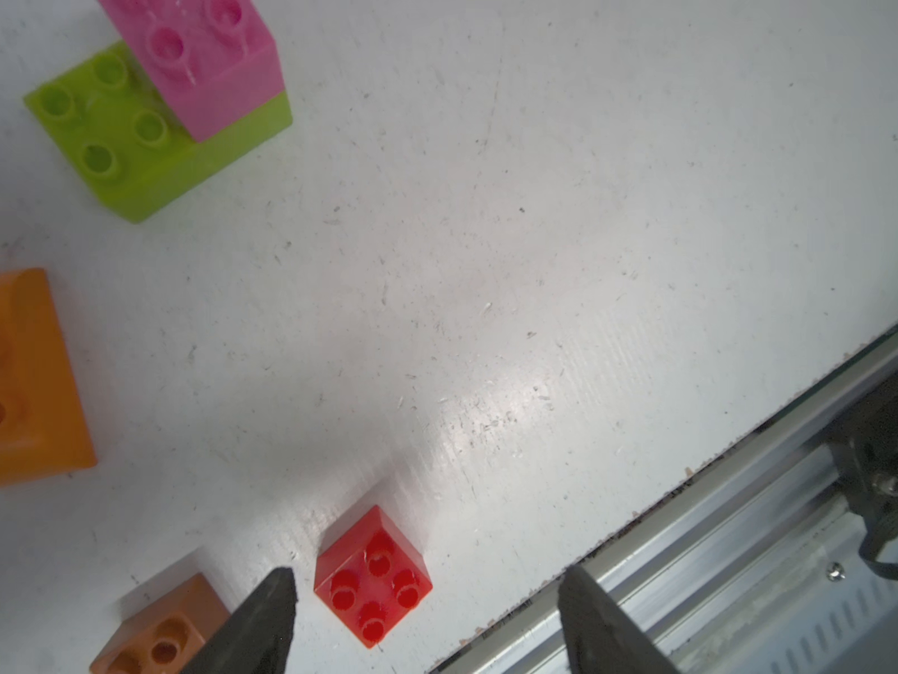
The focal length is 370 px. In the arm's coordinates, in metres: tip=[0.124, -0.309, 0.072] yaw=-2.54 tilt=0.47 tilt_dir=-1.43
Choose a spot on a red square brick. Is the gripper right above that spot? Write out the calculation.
Red square brick: at (374, 574)
Going straight down, the gripper lands at: (377, 488)
Offset right in the image ~ -0.006 m
Offset up in the image ~ -0.020 m
Image right, in the arm's axes = (cos(yaw), sin(yaw)) = (cos(-2.54), sin(-2.54)) = (-0.824, -0.566)
Image up, in the arm's axes = (-sin(yaw), cos(yaw)) = (0.566, -0.824)
Move = offset right * image right + offset up * image up = -0.006 * (-0.824, -0.566) + (-0.020) * (0.566, -0.824) = (-0.006, 0.020) m
Goal = tip + move = (0.124, -0.309) + (-0.006, 0.020) = (0.118, -0.289) m
Distance to move = sqrt((-0.006)**2 + 0.020**2) = 0.021 m
Lined up (within 0.02 m)? 0.021 >= 0.02, so no
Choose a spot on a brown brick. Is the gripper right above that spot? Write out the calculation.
Brown brick: at (163, 631)
Going straight down, the gripper lands at: (377, 488)
Offset right in the image ~ -0.073 m
Offset up in the image ~ -0.030 m
Image right, in the arm's axes = (cos(yaw), sin(yaw)) = (cos(-2.54), sin(-2.54)) = (-0.824, -0.566)
Image up, in the arm's axes = (-sin(yaw), cos(yaw)) = (0.566, -0.824)
Move = offset right * image right + offset up * image up = -0.073 * (-0.824, -0.566) + (-0.030) * (0.566, -0.824) = (0.043, 0.066) m
Goal = tip + move = (0.124, -0.309) + (0.043, 0.066) = (0.167, -0.243) m
Distance to move = sqrt(0.043**2 + 0.066**2) = 0.079 m
Lined up (within 0.02 m)? 0.079 >= 0.02, so no
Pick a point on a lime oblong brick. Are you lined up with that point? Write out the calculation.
Lime oblong brick: at (118, 134)
Going straight down, the gripper lands at: (377, 488)
Offset right in the image ~ -0.079 m
Offset up in the image ~ 0.114 m
Image right, in the arm's axes = (cos(yaw), sin(yaw)) = (cos(-2.54), sin(-2.54)) = (-0.824, -0.566)
Image up, in the arm's axes = (-sin(yaw), cos(yaw)) = (0.566, -0.824)
Move = offset right * image right + offset up * image up = -0.079 * (-0.824, -0.566) + 0.114 * (0.566, -0.824) = (0.130, -0.049) m
Goal = tip + move = (0.124, -0.309) + (0.130, -0.049) = (0.254, -0.358) m
Distance to move = sqrt(0.130**2 + (-0.049)**2) = 0.139 m
Lined up (within 0.02 m)? 0.139 >= 0.02, so no
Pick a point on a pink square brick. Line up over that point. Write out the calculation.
Pink square brick: at (211, 64)
Going straight down, the gripper lands at: (377, 488)
Offset right in the image ~ -0.048 m
Offset up in the image ~ 0.124 m
Image right, in the arm's axes = (cos(yaw), sin(yaw)) = (cos(-2.54), sin(-2.54)) = (-0.824, -0.566)
Image up, in the arm's axes = (-sin(yaw), cos(yaw)) = (0.566, -0.824)
Move = offset right * image right + offset up * image up = -0.048 * (-0.824, -0.566) + 0.124 * (0.566, -0.824) = (0.110, -0.075) m
Goal = tip + move = (0.124, -0.309) + (0.110, -0.075) = (0.234, -0.384) m
Distance to move = sqrt(0.110**2 + (-0.075)**2) = 0.133 m
Lined up before the move (within 0.02 m)? 0.133 >= 0.02, so no
